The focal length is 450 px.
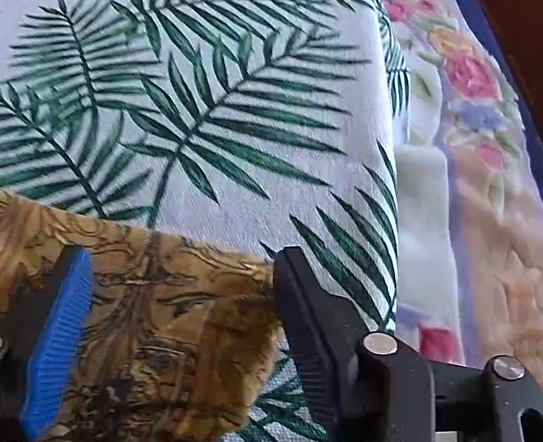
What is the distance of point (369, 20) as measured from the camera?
0.251 meters

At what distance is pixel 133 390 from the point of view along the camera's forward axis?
110 millimetres

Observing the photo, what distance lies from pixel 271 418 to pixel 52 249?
0.090m

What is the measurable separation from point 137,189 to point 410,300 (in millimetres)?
340

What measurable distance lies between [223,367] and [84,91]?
0.485 feet

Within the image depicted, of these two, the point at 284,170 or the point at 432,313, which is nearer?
the point at 284,170

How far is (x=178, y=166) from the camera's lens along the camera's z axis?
18.1 cm

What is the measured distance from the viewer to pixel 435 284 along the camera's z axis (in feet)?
1.472

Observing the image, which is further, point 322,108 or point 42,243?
point 322,108

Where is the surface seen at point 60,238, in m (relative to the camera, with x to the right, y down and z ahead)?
(-0.065, 0.007, 0.130)

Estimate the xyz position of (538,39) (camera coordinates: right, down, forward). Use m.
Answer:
(0.880, -0.513, 1.172)

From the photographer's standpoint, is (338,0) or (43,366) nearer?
(43,366)

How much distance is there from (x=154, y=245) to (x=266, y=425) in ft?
0.234

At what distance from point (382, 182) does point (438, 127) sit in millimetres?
446

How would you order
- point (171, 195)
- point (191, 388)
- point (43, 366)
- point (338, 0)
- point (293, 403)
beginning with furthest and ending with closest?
point (338, 0) > point (171, 195) > point (293, 403) > point (191, 388) > point (43, 366)

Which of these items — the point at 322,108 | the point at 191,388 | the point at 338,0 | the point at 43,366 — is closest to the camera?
the point at 43,366

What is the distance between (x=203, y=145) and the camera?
18.8 centimetres

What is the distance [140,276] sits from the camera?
0.128 meters

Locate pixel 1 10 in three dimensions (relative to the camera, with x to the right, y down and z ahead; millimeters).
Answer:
(-161, -124, 214)

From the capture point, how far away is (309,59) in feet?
0.735

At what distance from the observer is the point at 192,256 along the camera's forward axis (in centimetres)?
13.4

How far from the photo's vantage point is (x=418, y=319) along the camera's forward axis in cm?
42.5

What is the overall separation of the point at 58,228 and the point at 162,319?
0.046 metres
